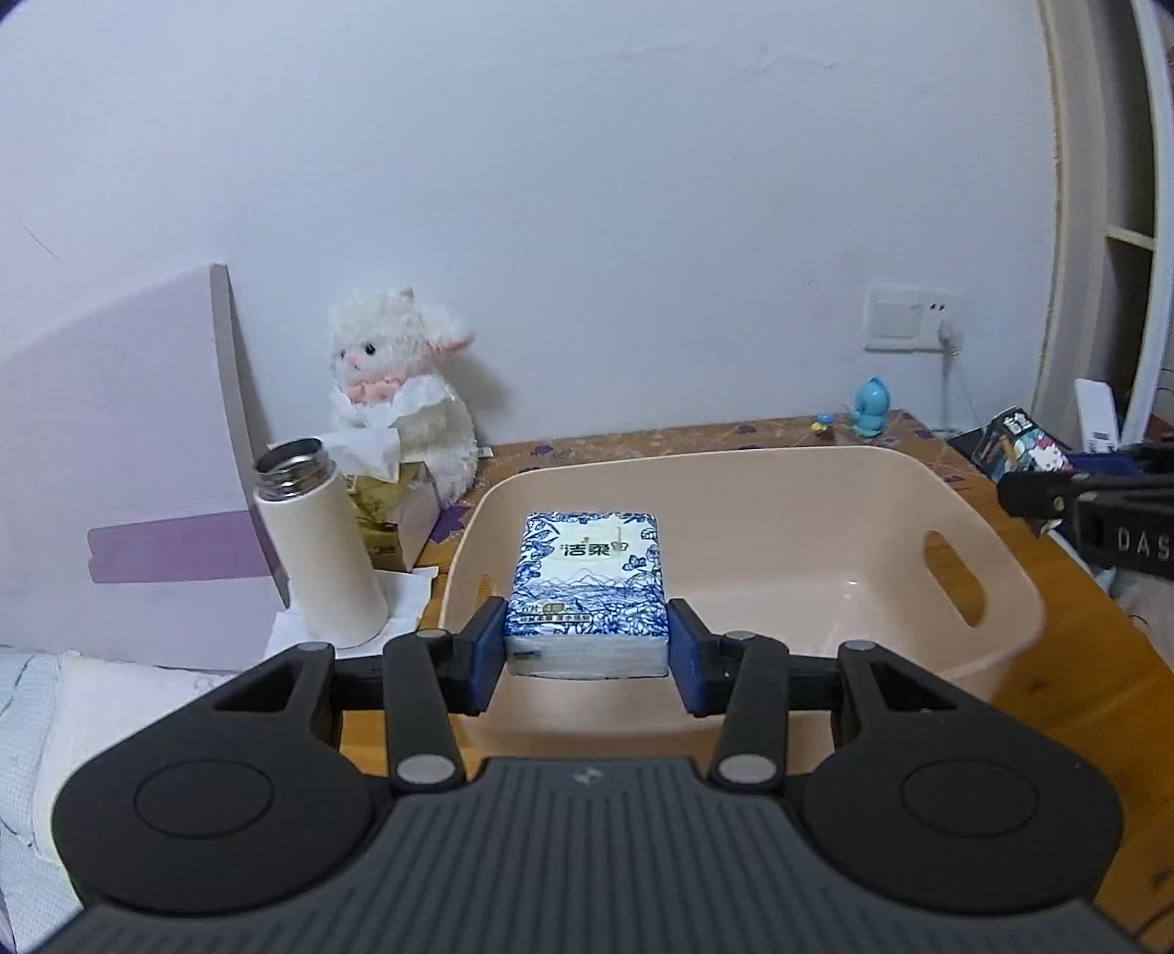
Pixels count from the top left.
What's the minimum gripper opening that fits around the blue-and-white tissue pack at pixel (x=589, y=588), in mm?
approx. 42 mm
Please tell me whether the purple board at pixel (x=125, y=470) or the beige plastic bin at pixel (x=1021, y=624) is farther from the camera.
the purple board
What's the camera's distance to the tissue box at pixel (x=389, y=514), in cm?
approx. 44.1 cm
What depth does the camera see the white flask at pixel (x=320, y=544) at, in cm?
approx. 33.6 cm
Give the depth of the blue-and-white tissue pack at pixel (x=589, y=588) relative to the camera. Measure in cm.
approx. 14.9 cm
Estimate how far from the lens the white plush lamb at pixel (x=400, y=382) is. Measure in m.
approx. 0.510 m
